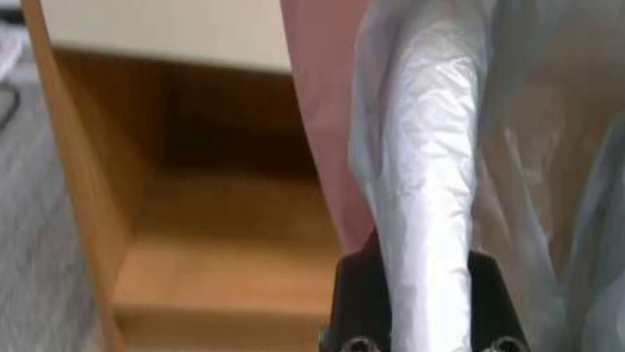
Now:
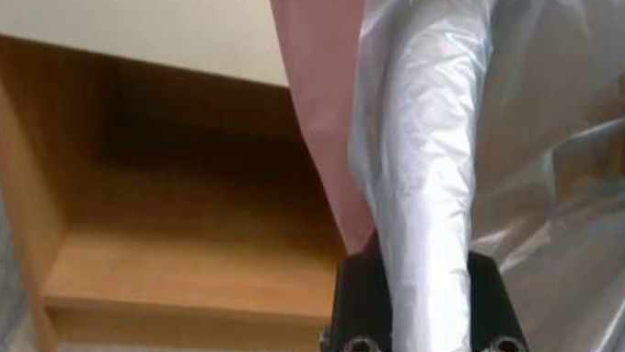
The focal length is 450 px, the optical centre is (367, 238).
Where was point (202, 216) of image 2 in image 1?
[261, 217]
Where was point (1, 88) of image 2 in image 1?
[68, 100]
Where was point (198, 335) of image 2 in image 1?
[261, 340]
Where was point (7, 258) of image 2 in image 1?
[77, 267]
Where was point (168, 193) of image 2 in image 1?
[227, 196]
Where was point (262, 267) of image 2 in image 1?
[323, 268]
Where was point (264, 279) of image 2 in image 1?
[326, 281]
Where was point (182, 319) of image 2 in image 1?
[245, 324]
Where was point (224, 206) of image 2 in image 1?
[282, 207]
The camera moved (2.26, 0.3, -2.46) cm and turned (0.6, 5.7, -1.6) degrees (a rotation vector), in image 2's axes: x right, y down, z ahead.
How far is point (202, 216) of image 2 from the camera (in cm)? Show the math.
Match in image 1: (261, 217)
Lens distortion: small
Corrected for the turn = (261, 217) rotated by (-0.6, -5.7, 1.6) degrees = (213, 218)
Disparity in x = 213 - 202 = 11 px
Pixels from centre = 213 - 367 = -154 px
Depth = (focal length * move right - pixels from centre * move ahead) / disparity = (450 * 2.26 - (-154) * (-2.46)) / 11 = (1017 - 378.84) / 11 = 638.16 / 11 = 58.0 cm
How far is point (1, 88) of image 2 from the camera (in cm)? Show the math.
Match in image 1: (68, 100)
Lens distortion: small, but non-square pixels can throw off triangulation
Depth by eye: about 35.4 cm
